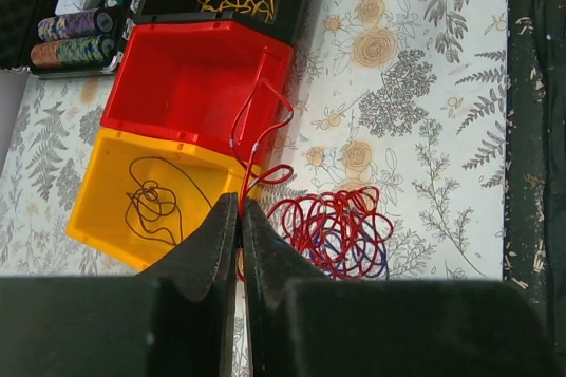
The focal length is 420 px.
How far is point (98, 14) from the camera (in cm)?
57.1
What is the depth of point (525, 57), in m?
0.325
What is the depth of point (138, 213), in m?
0.461
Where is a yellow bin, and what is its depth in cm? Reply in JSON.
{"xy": [148, 192], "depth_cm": 46.6}
